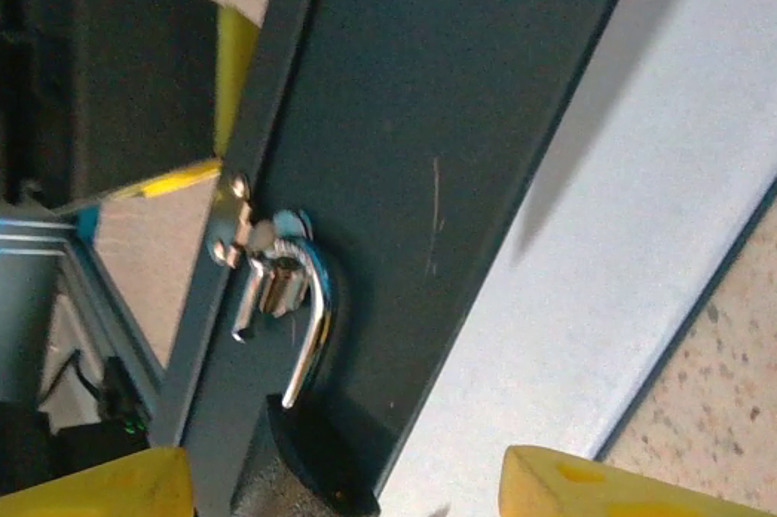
Question: The distance from the gripper fingertips to the padlock is what? [cm]
Answer: 1.2

